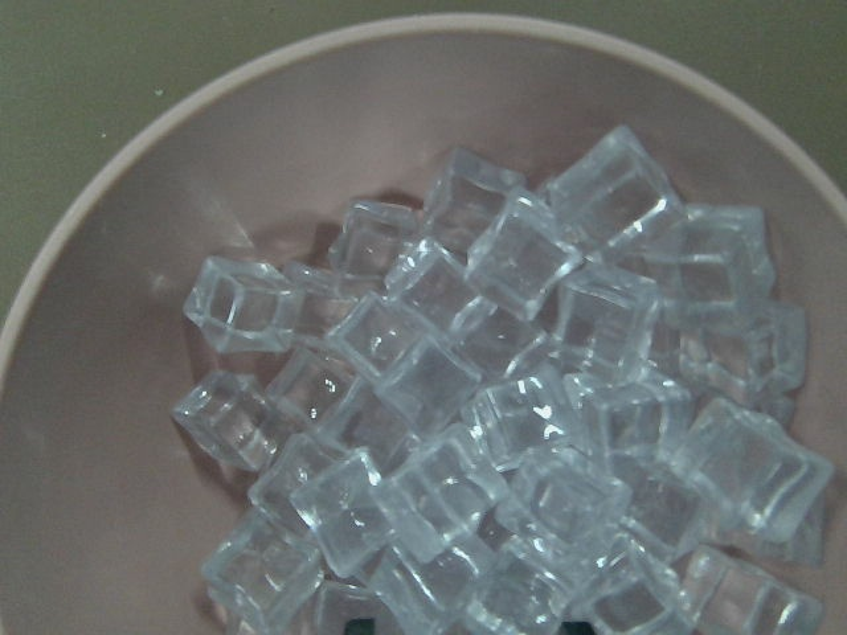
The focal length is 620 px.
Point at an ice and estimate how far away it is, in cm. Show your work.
Location: (242, 304)
Edge pixels: (185, 300), (298, 314)
Size in the image = sqrt((298 - 185)^2 + (314 - 300)^2) = 114 px
True size: about 2.9 cm
Distance = focal length * true size / size in the image = 620 * 2.9 / 114 = 15.8 cm
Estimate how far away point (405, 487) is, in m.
0.15
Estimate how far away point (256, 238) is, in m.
0.17
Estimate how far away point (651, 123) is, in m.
0.14
